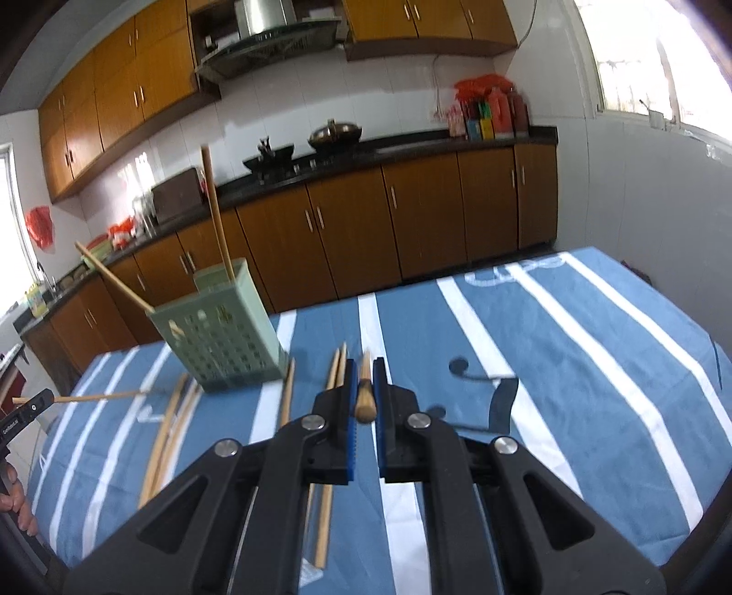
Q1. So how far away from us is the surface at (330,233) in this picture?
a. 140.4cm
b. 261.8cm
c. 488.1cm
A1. a. 140.4cm

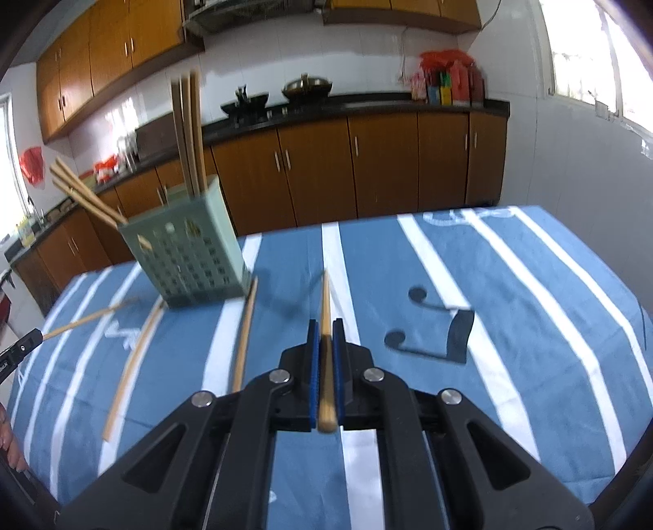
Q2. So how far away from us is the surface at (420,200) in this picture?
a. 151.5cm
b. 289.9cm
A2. a. 151.5cm

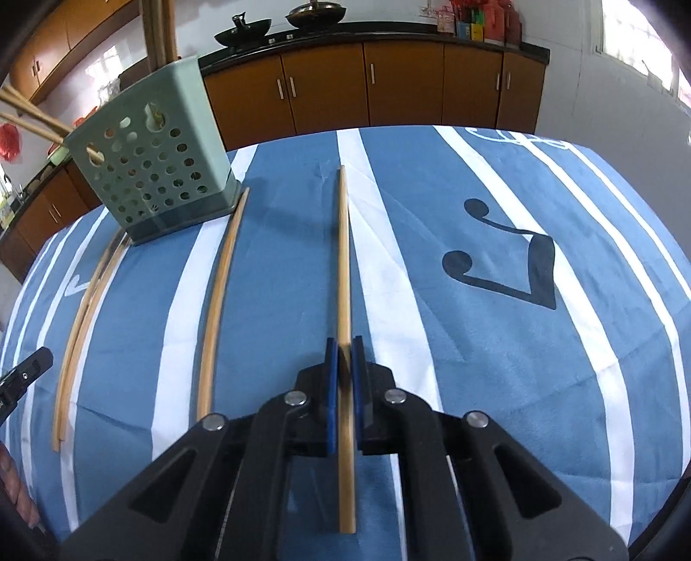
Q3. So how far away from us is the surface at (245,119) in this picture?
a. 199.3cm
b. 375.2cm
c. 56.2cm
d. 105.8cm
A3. d. 105.8cm

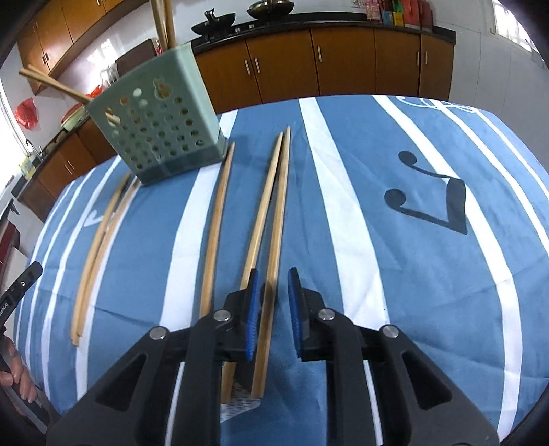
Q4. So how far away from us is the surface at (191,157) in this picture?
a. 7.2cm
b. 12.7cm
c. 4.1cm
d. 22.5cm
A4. d. 22.5cm

